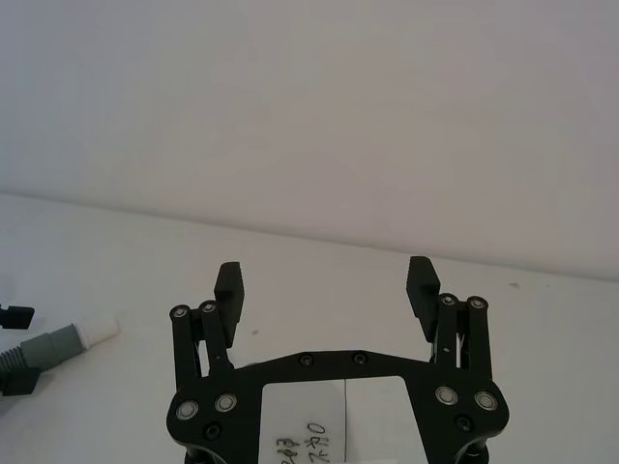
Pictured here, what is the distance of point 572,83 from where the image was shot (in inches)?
15.00

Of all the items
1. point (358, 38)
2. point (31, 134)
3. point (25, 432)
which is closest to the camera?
point (25, 432)

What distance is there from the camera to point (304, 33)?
409 millimetres

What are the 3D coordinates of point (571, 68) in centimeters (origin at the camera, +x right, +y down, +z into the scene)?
(25.9, -16.4, 37.5)

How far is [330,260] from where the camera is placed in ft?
1.611

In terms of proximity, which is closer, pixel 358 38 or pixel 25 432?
pixel 25 432

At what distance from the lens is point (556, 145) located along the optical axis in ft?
1.355

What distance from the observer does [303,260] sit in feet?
1.606

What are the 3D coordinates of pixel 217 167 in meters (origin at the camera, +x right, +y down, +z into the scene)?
(-0.129, -0.088, 0.521)

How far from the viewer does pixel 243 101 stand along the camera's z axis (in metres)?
0.465

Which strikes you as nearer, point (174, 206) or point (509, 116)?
point (509, 116)

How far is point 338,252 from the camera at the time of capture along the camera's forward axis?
1.663 feet

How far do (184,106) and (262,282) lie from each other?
24.7cm

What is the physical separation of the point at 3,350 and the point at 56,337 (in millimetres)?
63

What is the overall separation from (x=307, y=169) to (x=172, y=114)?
0.190 m

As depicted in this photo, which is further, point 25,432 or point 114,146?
point 114,146

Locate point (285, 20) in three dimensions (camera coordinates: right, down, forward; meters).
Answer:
(-0.028, -0.228, 0.408)

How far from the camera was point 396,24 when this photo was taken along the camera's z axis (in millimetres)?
385

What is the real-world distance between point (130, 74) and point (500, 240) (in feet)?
1.698

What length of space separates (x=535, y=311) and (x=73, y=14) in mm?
630

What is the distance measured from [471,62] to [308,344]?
33.1cm

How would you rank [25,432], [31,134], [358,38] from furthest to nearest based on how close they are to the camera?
[31,134], [358,38], [25,432]

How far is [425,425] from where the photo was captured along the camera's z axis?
0.102 metres
